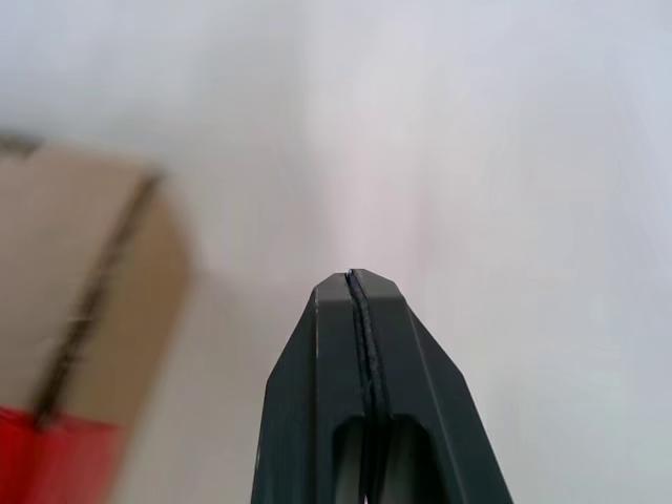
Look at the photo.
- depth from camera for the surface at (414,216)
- Roughly 17 centimetres.
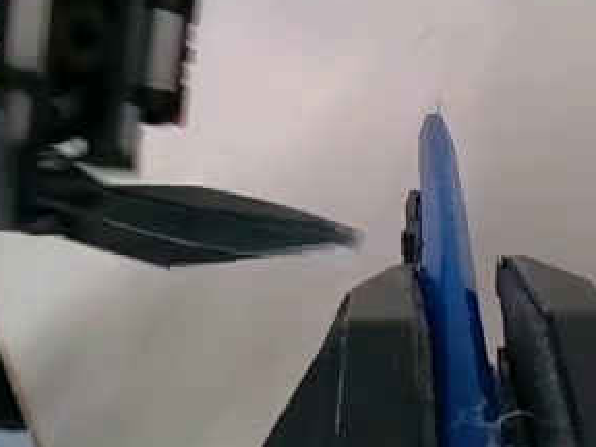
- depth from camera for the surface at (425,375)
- Roughly 7 centimetres.
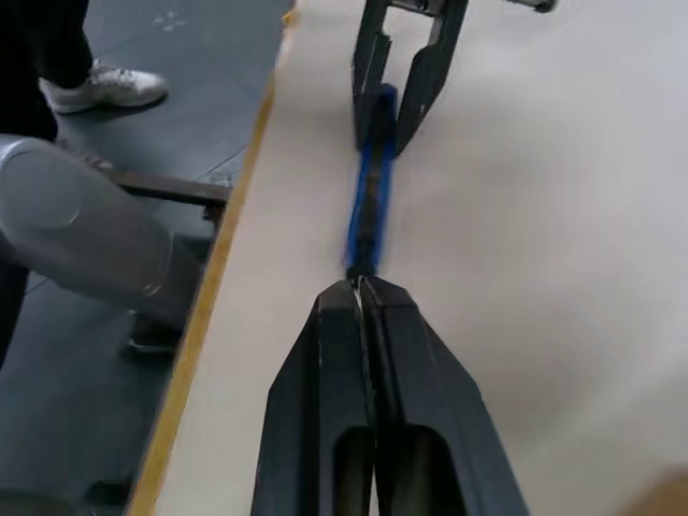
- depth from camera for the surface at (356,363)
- Roughly 7 centimetres.
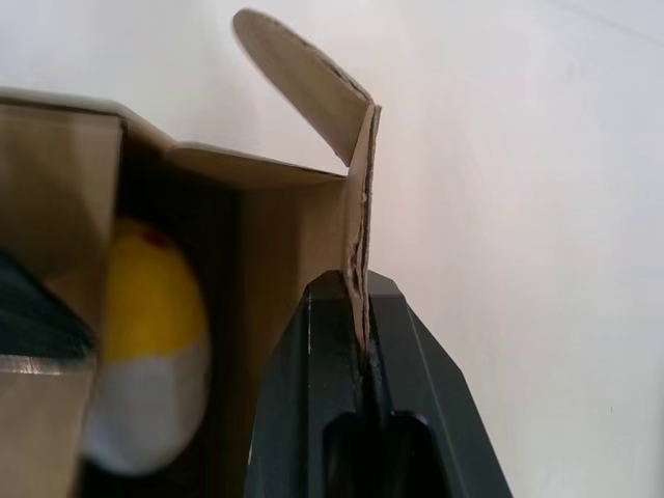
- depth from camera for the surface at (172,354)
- Roughly 11 centimetres.
